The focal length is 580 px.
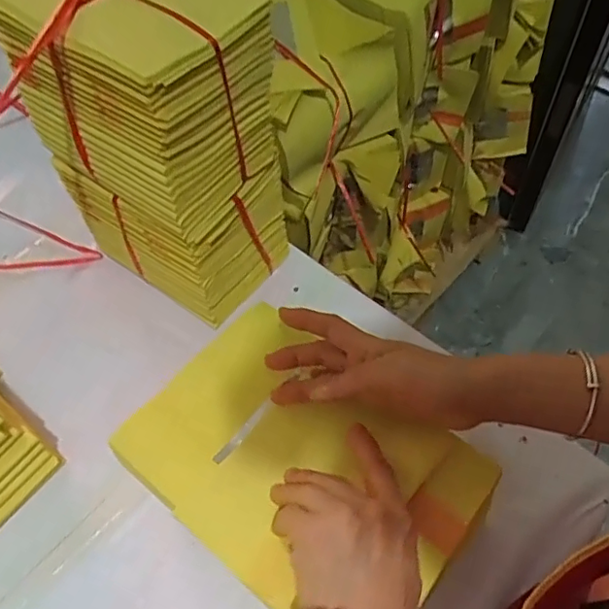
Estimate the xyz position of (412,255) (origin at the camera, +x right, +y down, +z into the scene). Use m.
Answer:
(0.230, -0.103, 1.226)

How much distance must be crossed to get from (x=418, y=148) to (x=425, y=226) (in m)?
0.218

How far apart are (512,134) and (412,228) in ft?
1.010

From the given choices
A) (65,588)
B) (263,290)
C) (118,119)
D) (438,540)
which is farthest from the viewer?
(263,290)

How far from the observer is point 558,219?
1815mm

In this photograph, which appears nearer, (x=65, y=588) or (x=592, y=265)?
(x=65, y=588)

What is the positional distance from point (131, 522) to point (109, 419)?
97 mm

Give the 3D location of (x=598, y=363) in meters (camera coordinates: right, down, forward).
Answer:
(0.182, 0.037, 0.349)

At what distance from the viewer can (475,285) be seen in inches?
64.32

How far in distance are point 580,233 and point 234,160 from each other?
1703 mm

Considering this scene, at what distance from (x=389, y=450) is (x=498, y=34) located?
2.848 feet

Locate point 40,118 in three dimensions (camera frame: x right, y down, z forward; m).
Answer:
(-0.208, -0.146, 0.472)

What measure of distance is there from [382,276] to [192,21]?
35.19 inches

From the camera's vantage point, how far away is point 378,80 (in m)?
0.820

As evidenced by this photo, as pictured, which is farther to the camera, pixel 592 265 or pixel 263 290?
pixel 592 265

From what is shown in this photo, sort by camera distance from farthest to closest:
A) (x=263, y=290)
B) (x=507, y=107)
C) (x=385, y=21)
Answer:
(x=507, y=107)
(x=385, y=21)
(x=263, y=290)

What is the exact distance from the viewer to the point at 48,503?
0.489 metres

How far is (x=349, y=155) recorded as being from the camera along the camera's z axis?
2.884 ft

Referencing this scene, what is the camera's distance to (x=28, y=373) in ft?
1.829

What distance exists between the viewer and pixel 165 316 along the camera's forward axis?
58.6 centimetres

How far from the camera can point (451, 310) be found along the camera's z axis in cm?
156.6

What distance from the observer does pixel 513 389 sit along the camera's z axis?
353 millimetres

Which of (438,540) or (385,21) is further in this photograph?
(385,21)
